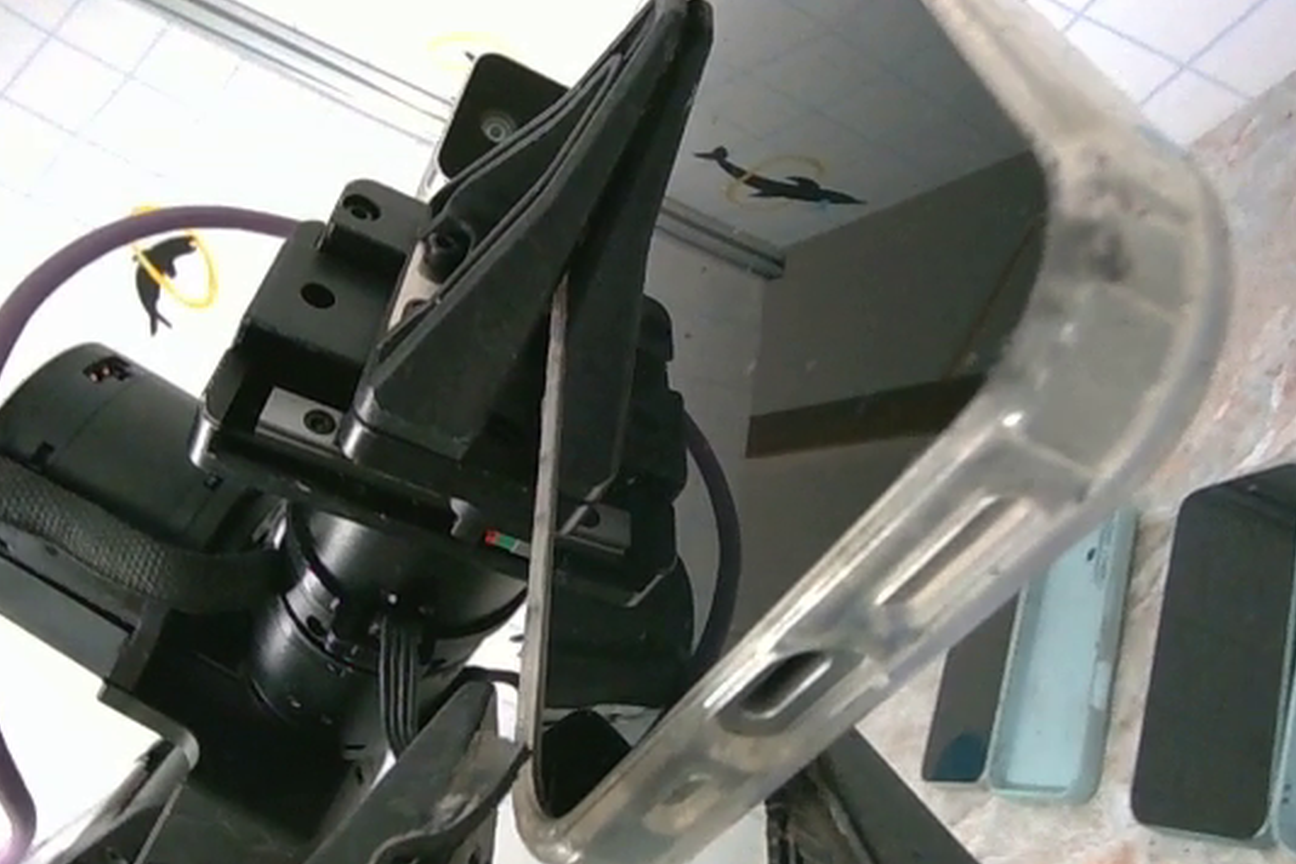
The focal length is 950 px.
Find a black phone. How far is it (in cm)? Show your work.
Position in the image: (1241, 561)
Edges: (1194, 833), (1254, 474)
Size in pixels = √((1254 - 1194)² + (833 - 474)²) = 364 px
True size ≈ 14.5 cm
Distance = focal length × true size / size in pixels = 950 × 14.5 / 364 = 37.8 cm
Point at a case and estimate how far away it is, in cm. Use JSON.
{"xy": [1095, 387], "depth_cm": 4.7}
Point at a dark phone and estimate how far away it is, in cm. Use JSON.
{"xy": [976, 661], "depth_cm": 53.9}
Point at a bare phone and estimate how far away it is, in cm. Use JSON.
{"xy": [928, 374], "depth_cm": 5.5}
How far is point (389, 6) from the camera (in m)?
0.82
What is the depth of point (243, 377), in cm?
17.0
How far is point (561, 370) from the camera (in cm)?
15.2
